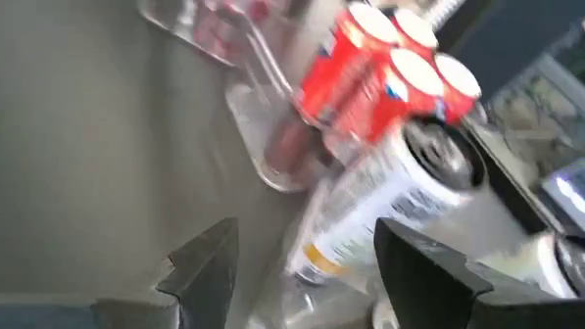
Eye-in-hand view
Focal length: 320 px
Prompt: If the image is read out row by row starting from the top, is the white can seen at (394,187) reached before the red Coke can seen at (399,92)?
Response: no

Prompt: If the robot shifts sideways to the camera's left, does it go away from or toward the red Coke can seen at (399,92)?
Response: away from

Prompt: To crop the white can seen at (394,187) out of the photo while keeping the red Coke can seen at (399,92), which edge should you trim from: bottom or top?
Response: bottom

